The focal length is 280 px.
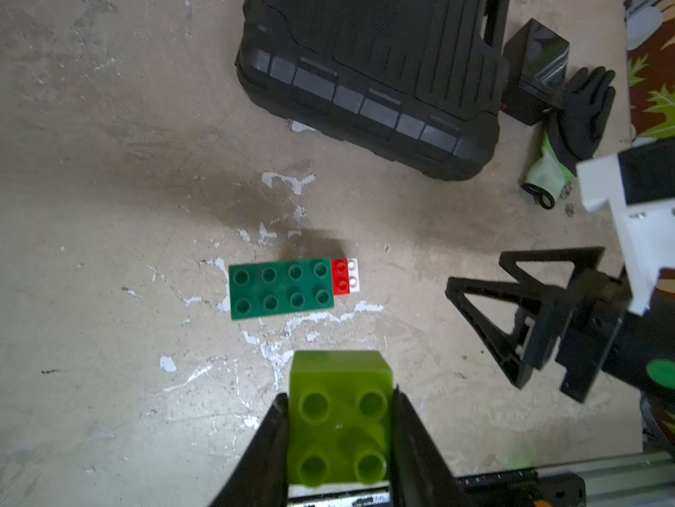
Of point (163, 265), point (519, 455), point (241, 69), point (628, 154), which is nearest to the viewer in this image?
point (628, 154)

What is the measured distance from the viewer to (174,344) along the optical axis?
0.927 ft

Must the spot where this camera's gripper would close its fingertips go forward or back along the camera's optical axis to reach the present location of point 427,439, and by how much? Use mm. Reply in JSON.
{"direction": "back", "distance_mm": 22}

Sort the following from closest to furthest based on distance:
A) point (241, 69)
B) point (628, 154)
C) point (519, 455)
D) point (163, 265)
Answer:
1. point (628, 154)
2. point (241, 69)
3. point (163, 265)
4. point (519, 455)

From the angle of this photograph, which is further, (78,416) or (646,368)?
(78,416)

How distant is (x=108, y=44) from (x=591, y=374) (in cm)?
47.5

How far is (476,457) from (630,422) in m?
0.275

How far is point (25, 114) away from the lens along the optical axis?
0.869 ft

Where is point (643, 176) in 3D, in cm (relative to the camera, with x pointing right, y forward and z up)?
(17.2, 15.5, 4.0)

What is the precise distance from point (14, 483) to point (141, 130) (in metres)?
0.310

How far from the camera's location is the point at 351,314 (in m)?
0.326

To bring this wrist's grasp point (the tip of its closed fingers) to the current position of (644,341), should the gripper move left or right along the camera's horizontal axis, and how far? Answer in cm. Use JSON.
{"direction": "right", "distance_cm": 17.7}

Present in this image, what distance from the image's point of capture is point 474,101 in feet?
0.960

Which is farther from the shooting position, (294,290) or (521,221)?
(521,221)

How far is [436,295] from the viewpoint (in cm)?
35.4

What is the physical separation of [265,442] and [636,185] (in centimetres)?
22.1

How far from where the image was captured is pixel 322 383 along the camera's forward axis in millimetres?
85

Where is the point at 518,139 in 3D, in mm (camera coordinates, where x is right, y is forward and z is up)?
(260, 400, 153)

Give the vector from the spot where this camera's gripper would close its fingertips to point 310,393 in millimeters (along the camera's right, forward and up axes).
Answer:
(-10, -11, 10)

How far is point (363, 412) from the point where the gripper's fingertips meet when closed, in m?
0.013

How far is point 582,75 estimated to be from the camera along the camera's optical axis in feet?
1.368

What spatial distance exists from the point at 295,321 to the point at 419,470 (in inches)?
10.06

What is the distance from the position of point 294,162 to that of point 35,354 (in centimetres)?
28.9

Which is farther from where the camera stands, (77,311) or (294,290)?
(77,311)

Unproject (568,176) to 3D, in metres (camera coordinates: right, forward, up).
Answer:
(0.325, 0.389, 0.101)

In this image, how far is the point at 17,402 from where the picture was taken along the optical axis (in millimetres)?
252

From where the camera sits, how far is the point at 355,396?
85mm
